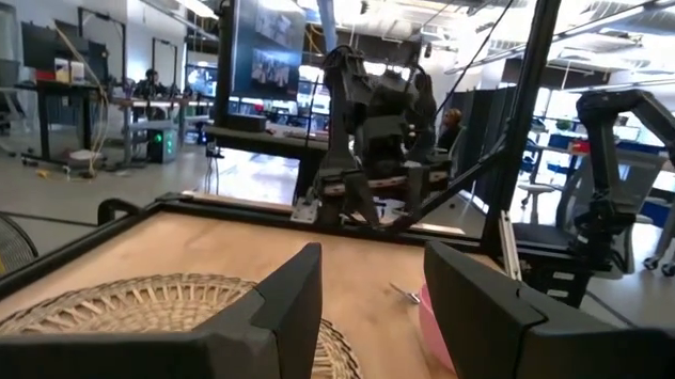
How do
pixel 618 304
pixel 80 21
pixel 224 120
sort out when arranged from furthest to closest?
pixel 80 21, pixel 618 304, pixel 224 120

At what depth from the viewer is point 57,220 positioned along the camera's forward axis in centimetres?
258.2

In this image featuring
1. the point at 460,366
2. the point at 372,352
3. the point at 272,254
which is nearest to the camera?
the point at 460,366

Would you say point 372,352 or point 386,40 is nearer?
point 372,352

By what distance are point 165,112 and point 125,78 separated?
64.0 centimetres

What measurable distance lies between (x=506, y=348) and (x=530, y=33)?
0.774 metres

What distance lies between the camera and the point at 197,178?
4.289 metres

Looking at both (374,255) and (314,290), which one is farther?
(374,255)

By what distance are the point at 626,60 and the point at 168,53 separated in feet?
20.112

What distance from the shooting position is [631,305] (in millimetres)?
2574

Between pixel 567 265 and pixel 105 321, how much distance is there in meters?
0.890

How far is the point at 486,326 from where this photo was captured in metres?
0.070

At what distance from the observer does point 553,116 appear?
4.441m

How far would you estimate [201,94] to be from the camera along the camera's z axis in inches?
203.11

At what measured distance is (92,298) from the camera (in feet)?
1.342

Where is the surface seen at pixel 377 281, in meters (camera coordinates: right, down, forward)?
(0.066, 0.150, 0.565)

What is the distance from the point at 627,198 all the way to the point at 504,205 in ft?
0.946

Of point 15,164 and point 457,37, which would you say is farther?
point 457,37

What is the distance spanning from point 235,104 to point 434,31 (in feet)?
14.256

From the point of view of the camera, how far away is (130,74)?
15.272 ft

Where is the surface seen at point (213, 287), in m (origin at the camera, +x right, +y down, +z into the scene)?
(-0.169, 0.134, 0.469)

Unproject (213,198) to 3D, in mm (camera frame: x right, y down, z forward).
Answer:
(-301, 21, 837)

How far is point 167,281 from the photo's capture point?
46.8 cm
